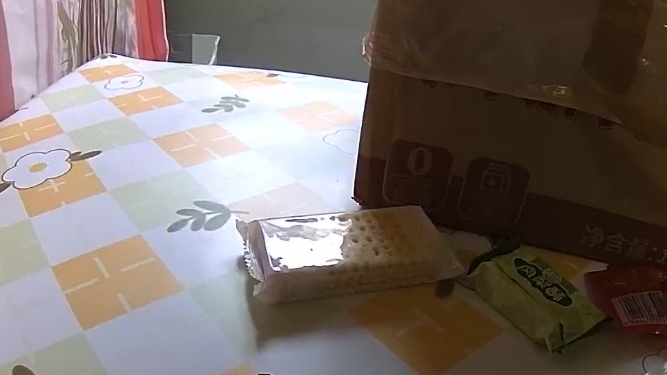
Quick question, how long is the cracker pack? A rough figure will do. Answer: 103 millimetres.
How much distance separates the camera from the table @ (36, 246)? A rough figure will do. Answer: 248 millimetres.
